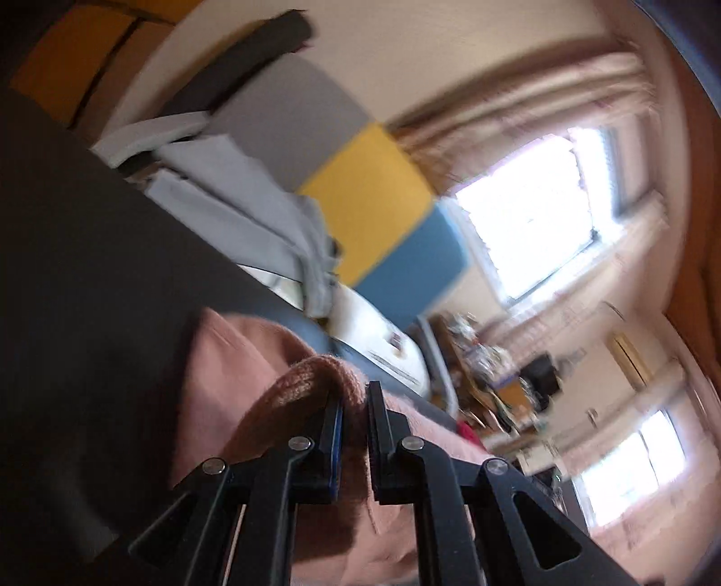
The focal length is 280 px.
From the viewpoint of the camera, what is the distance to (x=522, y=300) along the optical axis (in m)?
1.729

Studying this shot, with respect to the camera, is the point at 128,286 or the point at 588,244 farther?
the point at 588,244

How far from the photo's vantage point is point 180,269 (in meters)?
0.272

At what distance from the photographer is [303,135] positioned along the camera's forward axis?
711 millimetres

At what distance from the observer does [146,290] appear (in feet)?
0.705

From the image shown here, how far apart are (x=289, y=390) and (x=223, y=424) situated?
124 millimetres

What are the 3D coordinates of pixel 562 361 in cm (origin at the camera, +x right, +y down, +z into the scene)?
(162.5, 39.6, 170.2)

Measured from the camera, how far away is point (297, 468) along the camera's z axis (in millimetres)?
70

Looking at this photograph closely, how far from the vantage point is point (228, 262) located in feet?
1.178

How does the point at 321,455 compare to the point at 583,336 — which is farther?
the point at 583,336

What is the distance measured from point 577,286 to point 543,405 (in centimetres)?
141.4

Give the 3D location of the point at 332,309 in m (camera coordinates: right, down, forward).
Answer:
(-0.071, -0.007, 0.862)

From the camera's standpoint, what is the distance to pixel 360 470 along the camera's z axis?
0.343 feet

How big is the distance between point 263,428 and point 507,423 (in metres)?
2.216

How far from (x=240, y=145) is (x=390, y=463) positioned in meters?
0.878

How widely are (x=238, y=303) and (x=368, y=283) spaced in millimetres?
748

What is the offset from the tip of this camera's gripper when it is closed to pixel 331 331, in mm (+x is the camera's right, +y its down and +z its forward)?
(-68, 22, 665)

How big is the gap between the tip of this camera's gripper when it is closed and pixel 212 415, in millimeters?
139

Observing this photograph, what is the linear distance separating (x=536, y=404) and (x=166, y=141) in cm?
310.7

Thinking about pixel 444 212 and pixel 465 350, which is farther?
pixel 465 350

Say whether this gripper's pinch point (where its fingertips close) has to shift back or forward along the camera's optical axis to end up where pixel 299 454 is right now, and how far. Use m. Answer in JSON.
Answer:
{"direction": "back", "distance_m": 0.058}

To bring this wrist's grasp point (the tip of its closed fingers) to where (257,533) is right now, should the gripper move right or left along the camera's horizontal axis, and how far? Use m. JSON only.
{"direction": "left", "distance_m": 0.021}

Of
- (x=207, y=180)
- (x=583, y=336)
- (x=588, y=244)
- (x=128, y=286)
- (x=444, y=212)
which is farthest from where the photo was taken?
(x=583, y=336)

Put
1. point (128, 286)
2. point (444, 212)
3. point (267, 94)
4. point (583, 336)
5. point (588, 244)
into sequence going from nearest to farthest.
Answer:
1. point (128, 286)
2. point (267, 94)
3. point (444, 212)
4. point (588, 244)
5. point (583, 336)

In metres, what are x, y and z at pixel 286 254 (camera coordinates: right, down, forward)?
(-0.163, -0.134, 0.636)

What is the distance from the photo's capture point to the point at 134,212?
24.1cm

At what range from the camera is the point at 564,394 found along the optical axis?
7.794ft
